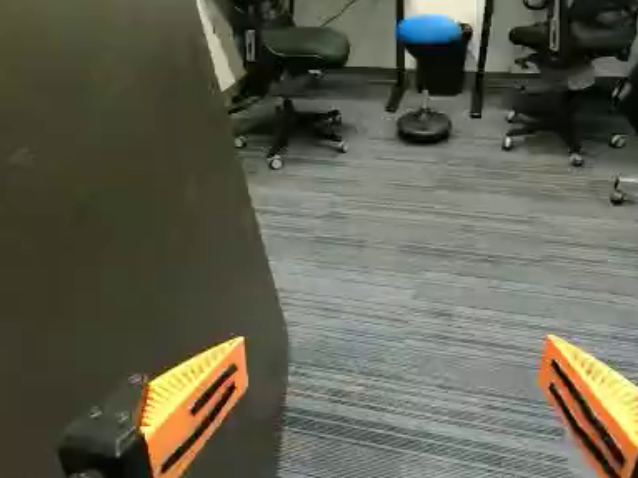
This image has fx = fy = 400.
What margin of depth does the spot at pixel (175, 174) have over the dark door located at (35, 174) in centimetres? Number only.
21.7
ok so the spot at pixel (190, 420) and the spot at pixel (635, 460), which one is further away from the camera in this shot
spot at pixel (190, 420)
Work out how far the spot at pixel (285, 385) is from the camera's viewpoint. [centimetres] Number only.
112.0
